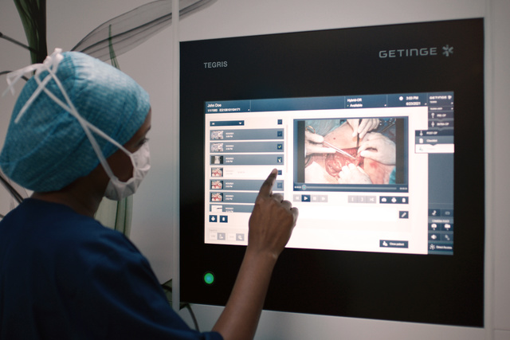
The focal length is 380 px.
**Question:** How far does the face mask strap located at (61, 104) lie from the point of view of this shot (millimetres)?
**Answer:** around 556 millimetres

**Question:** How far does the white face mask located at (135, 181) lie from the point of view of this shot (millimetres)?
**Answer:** around 678 millimetres

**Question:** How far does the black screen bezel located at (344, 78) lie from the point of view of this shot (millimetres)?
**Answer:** around 811 millimetres

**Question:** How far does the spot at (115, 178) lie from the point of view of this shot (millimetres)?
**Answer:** around 640 millimetres

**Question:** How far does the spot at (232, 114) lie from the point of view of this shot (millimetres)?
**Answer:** around 866 millimetres

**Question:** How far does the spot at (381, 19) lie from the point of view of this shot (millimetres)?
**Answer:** around 799 millimetres

